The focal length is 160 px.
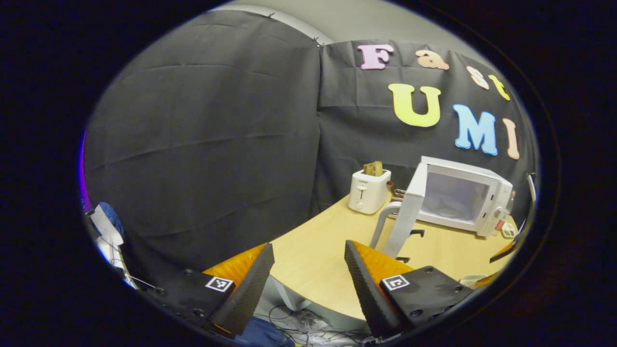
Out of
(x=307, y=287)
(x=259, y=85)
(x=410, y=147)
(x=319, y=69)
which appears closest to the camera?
(x=307, y=287)

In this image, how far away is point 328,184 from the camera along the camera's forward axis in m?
1.12

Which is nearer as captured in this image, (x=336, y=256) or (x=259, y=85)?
(x=336, y=256)

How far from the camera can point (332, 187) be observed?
1110 mm

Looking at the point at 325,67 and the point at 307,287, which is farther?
the point at 325,67

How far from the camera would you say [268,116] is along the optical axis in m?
0.72

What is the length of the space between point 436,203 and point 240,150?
94.9cm

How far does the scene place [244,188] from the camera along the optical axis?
699 mm

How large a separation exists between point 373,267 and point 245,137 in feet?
2.37

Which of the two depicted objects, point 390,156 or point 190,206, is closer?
point 190,206

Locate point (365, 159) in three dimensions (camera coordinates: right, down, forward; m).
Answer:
(0.364, -0.122, 0.942)

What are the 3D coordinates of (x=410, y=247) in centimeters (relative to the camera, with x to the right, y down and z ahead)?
(31.8, 25.6, 35.5)

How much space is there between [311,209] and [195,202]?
2.639ft

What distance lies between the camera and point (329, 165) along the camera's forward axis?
107.5 centimetres

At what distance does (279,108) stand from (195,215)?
743 mm

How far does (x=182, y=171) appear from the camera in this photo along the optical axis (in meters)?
0.47

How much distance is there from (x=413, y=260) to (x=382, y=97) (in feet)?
3.32

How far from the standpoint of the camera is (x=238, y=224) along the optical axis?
69.3 centimetres

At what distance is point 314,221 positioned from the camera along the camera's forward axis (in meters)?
0.56

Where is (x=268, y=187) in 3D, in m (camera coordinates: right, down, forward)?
(-0.218, 0.066, 0.802)

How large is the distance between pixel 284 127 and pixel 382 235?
2.468 feet

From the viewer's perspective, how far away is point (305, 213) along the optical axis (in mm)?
1056

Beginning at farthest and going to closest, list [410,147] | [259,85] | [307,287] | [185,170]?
[410,147], [259,85], [185,170], [307,287]
